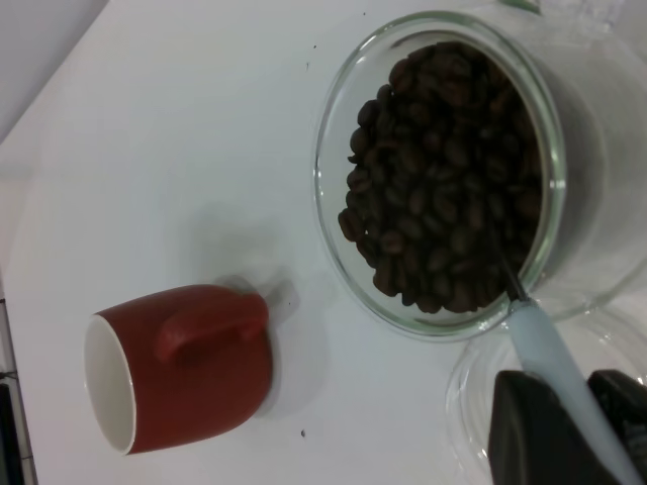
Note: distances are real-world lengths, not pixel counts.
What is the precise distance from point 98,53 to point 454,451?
1.381 feet

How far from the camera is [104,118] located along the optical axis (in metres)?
0.520

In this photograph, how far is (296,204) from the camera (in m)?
0.334

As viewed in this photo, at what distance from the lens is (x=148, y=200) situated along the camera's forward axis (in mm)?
475

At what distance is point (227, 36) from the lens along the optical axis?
362 mm

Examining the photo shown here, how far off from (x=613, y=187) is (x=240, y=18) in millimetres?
230

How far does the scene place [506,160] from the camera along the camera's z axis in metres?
0.170

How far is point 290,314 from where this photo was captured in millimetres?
351

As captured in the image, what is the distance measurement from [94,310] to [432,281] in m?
0.491

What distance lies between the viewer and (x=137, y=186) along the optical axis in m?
0.487

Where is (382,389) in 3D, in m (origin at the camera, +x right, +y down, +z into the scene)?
(0.032, 0.069, 0.301)

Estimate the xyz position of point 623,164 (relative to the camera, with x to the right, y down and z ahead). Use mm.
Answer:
(101, -28, 205)

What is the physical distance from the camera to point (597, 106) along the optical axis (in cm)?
20.7

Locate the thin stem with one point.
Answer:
(511, 284)

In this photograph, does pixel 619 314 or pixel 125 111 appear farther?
pixel 125 111

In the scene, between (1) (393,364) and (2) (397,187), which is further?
(1) (393,364)

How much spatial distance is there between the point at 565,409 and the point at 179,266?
36.7 cm

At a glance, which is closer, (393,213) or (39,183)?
(393,213)
